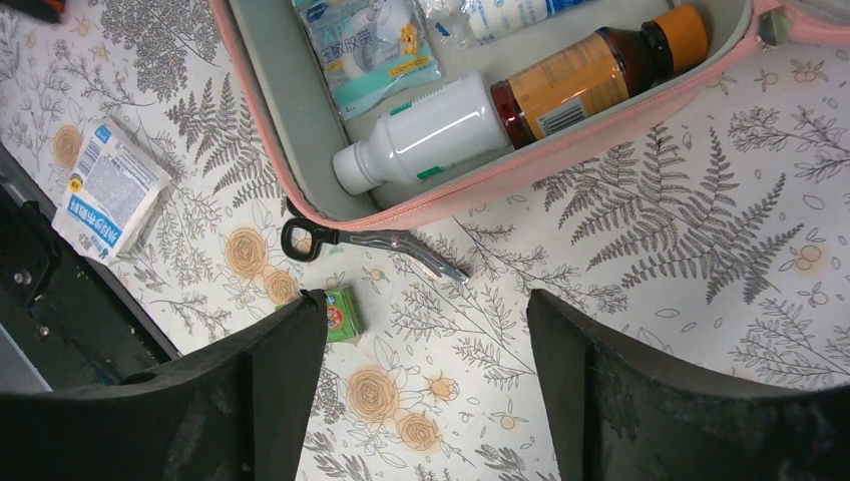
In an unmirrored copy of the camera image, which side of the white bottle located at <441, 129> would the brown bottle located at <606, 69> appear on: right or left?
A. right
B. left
A
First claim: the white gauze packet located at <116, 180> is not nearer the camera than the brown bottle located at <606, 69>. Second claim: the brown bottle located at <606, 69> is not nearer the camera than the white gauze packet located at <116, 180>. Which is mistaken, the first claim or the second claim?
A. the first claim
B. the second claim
B
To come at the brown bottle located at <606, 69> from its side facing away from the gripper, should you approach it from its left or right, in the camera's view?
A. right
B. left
A
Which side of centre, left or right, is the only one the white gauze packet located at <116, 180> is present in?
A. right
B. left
B
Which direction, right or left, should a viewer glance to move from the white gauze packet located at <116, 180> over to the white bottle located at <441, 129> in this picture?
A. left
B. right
B
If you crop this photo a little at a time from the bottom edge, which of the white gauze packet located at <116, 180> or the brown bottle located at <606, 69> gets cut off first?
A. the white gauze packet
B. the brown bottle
A
